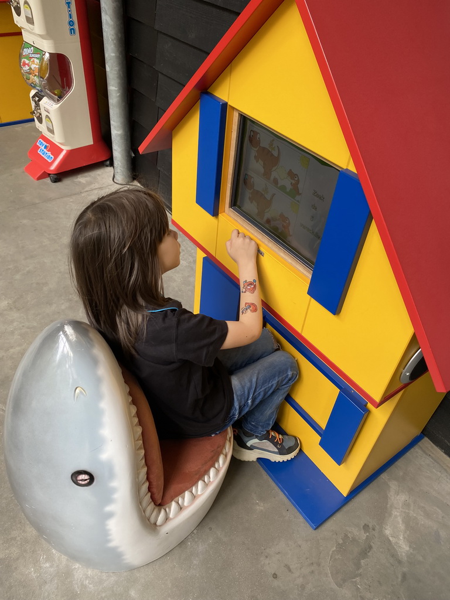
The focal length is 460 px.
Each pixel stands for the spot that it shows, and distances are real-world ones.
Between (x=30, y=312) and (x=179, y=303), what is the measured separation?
106cm

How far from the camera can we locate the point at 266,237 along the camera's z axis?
111cm

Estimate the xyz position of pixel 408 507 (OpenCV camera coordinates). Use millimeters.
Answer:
(548, 618, 1381)

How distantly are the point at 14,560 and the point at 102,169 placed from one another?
2.27 metres

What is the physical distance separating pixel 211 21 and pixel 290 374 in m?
1.32

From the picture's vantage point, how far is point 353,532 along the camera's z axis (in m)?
1.30

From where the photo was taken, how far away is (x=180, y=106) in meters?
1.10

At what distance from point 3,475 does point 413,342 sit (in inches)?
47.4

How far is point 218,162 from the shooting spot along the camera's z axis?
1.09 m

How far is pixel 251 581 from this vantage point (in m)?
1.19

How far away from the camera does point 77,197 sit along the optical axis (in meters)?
2.64

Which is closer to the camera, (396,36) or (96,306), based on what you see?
(396,36)

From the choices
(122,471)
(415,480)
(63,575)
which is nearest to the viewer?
(122,471)

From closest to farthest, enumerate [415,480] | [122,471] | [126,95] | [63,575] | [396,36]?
[396,36]
[122,471]
[63,575]
[415,480]
[126,95]

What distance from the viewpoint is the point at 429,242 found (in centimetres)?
77

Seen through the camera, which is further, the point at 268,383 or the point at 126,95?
the point at 126,95

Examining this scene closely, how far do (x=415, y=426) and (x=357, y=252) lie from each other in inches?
32.7

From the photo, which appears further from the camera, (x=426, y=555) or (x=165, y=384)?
(x=426, y=555)

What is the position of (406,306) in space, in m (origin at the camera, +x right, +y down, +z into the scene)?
(0.30, 0.01, 0.76)

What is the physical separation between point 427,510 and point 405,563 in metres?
0.19

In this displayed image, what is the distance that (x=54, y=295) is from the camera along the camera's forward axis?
1993 mm

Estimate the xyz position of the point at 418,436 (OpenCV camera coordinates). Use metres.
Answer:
(0.65, 0.46, 1.55)

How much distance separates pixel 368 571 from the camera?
1.23m
